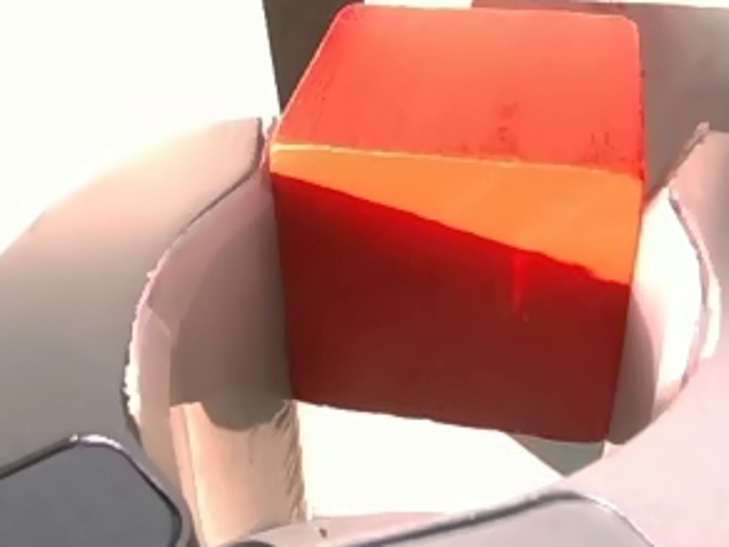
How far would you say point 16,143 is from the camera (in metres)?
0.193

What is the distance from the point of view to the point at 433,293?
10.9 cm

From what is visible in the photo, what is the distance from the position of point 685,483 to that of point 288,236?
0.181 feet

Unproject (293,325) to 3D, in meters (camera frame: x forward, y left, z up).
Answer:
(0.116, 0.009, -0.006)

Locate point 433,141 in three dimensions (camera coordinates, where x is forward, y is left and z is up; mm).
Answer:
(103, -7, 14)

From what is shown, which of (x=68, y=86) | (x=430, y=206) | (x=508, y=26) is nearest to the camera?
(x=430, y=206)

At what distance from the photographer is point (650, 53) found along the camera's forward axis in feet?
0.513

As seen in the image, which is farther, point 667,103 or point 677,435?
point 667,103

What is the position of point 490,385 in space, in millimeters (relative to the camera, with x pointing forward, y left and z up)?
(115, -14, -13)

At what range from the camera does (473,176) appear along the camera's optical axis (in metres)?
0.101

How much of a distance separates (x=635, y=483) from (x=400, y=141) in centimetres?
4.8

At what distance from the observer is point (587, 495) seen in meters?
0.065

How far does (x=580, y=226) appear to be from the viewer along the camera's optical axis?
0.332ft

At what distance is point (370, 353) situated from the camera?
11.6 cm

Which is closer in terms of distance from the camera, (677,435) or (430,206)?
(677,435)

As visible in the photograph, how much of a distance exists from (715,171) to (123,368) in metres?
0.060

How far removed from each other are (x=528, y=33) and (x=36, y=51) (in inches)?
3.96

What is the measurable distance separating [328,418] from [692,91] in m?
0.105

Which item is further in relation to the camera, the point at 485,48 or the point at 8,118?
the point at 8,118

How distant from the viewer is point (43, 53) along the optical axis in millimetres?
179

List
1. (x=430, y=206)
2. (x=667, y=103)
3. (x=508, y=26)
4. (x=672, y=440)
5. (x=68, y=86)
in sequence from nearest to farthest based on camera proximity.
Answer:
(x=672, y=440) → (x=430, y=206) → (x=508, y=26) → (x=667, y=103) → (x=68, y=86)

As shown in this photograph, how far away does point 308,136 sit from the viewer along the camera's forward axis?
10.4 centimetres

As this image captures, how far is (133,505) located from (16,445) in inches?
0.46
